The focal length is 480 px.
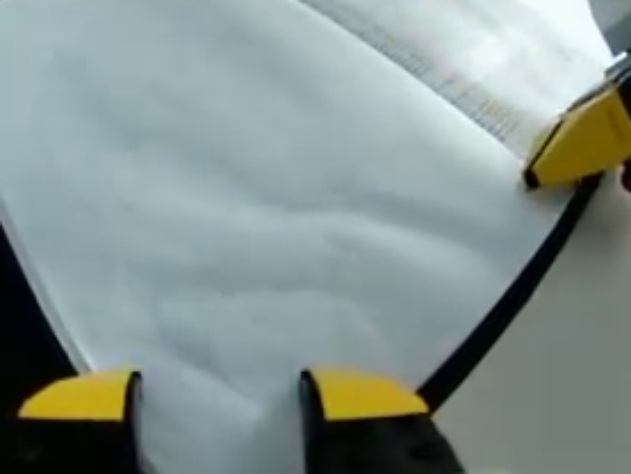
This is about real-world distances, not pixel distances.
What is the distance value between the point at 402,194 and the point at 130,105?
11.6cm

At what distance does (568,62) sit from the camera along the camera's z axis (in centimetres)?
26.7

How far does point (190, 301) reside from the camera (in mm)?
141

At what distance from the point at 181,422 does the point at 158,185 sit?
0.278 feet

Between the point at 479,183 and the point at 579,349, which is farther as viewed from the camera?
the point at 479,183

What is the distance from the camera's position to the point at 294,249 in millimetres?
158

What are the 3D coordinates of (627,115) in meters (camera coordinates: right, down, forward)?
(0.124, -0.039, 0.155)

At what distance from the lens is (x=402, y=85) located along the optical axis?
0.711 ft

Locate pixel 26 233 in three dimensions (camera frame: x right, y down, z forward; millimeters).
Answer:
(-97, 2, 142)

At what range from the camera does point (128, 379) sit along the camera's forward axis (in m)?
0.104

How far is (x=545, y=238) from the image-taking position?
18.0cm

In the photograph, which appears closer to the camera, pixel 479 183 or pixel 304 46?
pixel 479 183

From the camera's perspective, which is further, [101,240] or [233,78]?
[233,78]

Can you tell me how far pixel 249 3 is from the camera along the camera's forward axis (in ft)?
0.789

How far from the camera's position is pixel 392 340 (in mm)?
146

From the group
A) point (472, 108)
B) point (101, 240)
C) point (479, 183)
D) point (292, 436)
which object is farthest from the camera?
point (472, 108)

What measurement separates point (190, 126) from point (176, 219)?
46 millimetres

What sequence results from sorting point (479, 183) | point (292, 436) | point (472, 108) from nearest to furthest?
point (292, 436) → point (479, 183) → point (472, 108)

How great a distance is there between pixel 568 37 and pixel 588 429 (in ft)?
0.880

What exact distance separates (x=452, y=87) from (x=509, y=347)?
129mm

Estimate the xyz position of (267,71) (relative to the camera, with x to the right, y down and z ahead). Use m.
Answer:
(-0.021, -0.075, 0.208)

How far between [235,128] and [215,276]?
0.221 ft

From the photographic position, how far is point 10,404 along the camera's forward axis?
0.363 ft
